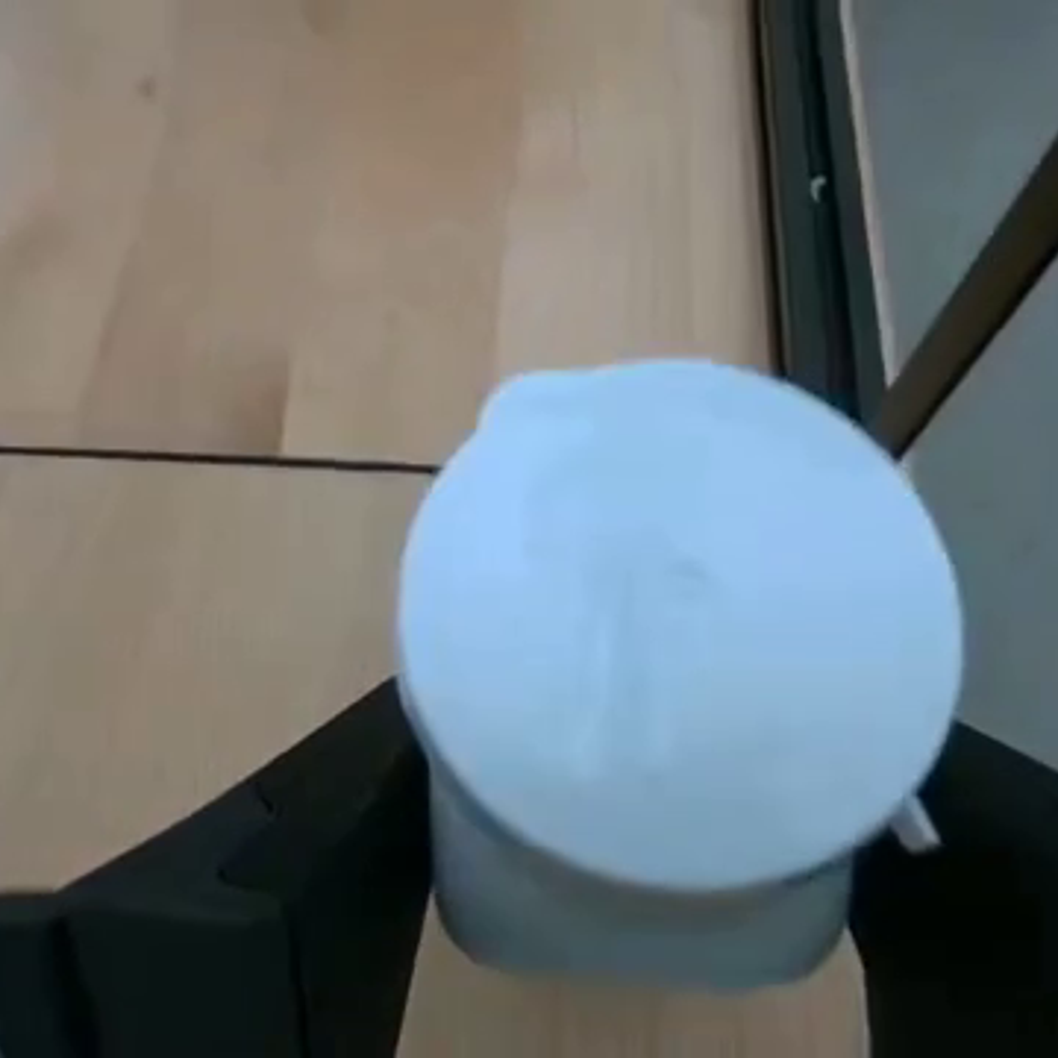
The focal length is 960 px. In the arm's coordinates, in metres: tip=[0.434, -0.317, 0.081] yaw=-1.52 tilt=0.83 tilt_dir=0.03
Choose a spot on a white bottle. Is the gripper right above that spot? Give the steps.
White bottle: at (677, 662)
Where the gripper would land: (620, 699)
Gap right in the image: about 0.001 m
Gap up in the image: about -0.009 m, after correcting for the viewing angle (in raw pixels, the point is above the landing spot)
Image right, in the arm's axes = (cos(yaw), sin(yaw)) = (cos(-1.52), sin(-1.52)) = (0.051, -0.999)
Image up, in the arm's axes = (-sin(yaw), cos(yaw)) = (0.999, 0.051)
Move = gap right * image right + gap up * image up = 0.001 * (0.051, -0.999) + (-0.009) * (0.999, 0.051) = (-0.009, -0.001) m
Goal = tip + move = (0.434, -0.317) + (-0.009, -0.001) = (0.425, -0.318) m
Distance to move = sqrt((-0.009)^2 + (-0.001)^2) = 0.009 m
Lined up (within 0.02 m)? 0.009 < 0.02, so yes
